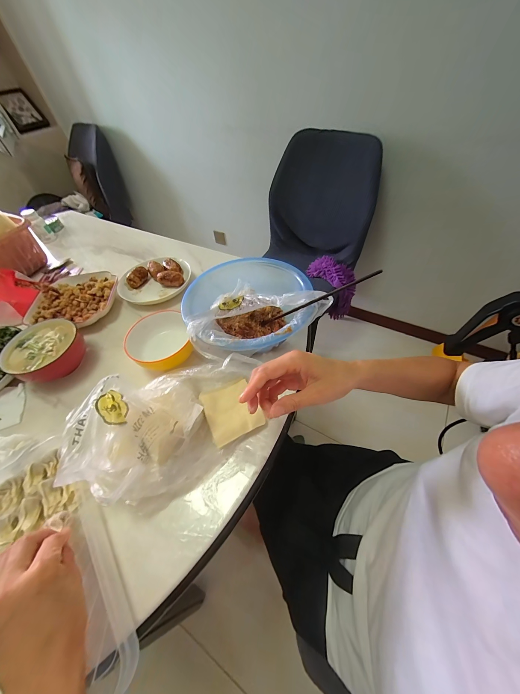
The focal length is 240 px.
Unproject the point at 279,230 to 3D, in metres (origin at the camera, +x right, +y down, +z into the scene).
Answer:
(0.095, -0.557, 1.171)

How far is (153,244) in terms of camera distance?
778 millimetres

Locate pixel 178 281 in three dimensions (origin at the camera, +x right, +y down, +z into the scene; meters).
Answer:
(-0.200, -0.160, 0.599)

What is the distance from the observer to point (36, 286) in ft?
2.12

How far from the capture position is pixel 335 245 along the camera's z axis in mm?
1255

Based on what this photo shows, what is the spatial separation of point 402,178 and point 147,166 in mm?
1512

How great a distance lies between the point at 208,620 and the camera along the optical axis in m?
0.80

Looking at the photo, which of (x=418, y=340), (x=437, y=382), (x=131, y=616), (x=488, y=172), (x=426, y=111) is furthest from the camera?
(x=418, y=340)

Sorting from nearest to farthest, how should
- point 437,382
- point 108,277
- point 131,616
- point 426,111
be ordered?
1. point 131,616
2. point 437,382
3. point 108,277
4. point 426,111

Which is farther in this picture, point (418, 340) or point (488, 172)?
point (418, 340)

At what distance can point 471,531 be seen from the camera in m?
0.20

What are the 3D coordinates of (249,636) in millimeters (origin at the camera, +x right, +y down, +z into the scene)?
(-32, 936, 789)

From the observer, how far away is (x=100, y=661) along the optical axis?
251 mm

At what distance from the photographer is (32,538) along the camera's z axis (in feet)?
0.82

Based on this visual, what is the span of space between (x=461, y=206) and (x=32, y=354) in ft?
4.88

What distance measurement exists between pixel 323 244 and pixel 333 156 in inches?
18.25

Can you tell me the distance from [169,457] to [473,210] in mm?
1422

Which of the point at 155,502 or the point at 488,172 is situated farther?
the point at 488,172

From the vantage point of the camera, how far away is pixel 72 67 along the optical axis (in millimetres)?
1225

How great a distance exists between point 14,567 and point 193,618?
2.890 ft

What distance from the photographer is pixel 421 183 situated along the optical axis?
93.6 cm

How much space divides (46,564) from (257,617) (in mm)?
938
